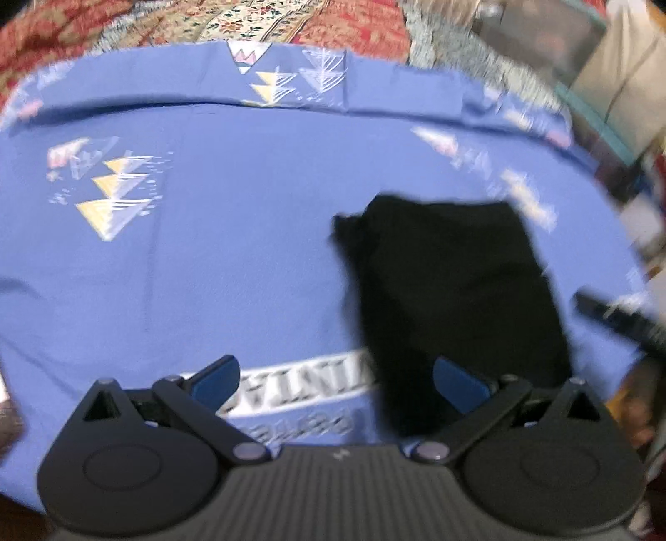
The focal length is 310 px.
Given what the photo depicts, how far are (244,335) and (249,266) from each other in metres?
0.064

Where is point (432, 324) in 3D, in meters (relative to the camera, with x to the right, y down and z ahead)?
(0.056, 0.025, 0.188)

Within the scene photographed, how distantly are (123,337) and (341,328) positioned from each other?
0.181 meters

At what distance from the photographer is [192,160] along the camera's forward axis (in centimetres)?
31.6

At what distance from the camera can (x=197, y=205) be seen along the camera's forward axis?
0.929 ft

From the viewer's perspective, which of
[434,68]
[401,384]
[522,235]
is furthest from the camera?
[434,68]

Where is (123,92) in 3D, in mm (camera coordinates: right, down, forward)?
(-354, -313, 336)

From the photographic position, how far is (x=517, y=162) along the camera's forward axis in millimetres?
508

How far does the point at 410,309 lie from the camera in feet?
0.632

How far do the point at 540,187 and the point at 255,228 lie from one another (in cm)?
51.1

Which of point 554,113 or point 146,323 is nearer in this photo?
point 146,323

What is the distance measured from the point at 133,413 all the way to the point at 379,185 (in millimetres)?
352

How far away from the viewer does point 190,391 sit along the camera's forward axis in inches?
3.77

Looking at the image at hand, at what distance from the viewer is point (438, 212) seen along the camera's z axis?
0.777 ft

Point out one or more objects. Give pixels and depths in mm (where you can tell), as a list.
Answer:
- folded black fabric pants (450,291): 208 mm
- dark bar (615,316)

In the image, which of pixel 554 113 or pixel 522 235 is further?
pixel 554 113

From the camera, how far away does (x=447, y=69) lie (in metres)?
0.517

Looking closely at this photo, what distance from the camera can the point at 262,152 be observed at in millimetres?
352
